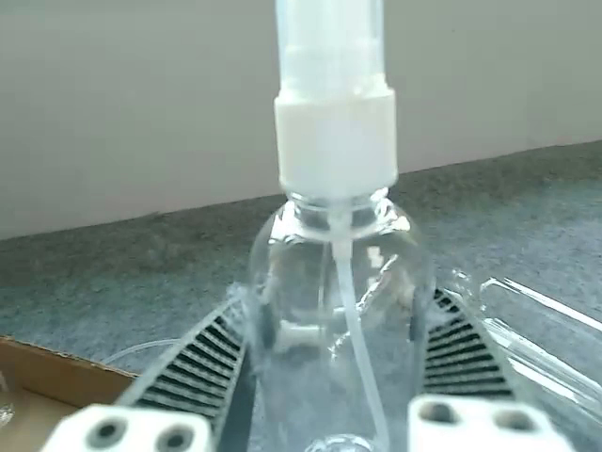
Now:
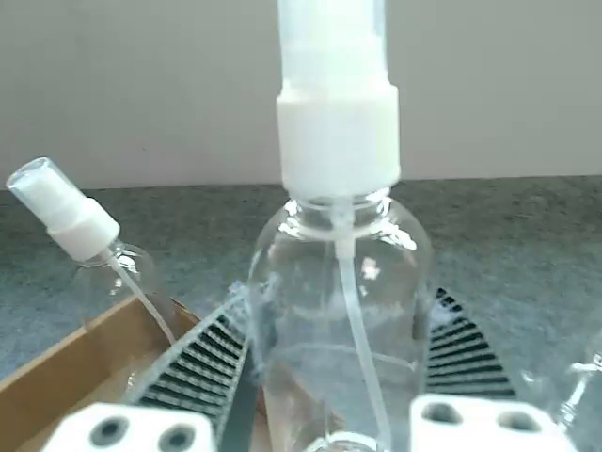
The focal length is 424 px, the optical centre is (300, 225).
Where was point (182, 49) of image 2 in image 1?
out of view
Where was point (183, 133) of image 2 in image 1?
out of view
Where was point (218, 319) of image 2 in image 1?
on the gripper
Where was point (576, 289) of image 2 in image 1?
hidden
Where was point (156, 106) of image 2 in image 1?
out of view
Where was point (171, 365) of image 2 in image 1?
on the gripper
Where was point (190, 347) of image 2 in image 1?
on the gripper
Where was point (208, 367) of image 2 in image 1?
on the gripper
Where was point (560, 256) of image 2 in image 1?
hidden
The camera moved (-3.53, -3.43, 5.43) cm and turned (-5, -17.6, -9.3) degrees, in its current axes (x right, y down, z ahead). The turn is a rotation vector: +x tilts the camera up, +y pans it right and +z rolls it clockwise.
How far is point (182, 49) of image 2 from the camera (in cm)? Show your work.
Same point in image 1: out of view, so can't triangulate
Estimated depth ≈ 34.5 cm
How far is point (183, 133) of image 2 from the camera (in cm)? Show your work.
Same point in image 1: out of view, so can't triangulate
Estimated depth ≈ 39.0 cm
